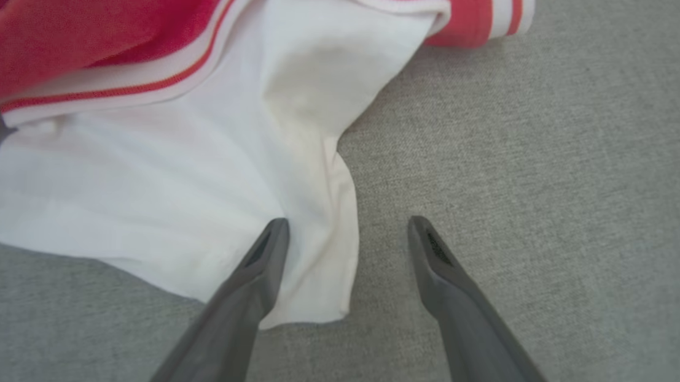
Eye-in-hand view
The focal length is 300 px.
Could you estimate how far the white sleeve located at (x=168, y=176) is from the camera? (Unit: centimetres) ~11.1 cm
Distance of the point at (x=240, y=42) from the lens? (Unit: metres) ~0.107 m
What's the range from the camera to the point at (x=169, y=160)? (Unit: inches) ~4.4 in
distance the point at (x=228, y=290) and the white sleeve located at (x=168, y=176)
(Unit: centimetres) ~5.6 cm
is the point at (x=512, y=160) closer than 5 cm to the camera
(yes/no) No
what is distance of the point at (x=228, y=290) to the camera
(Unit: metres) ~0.077 m
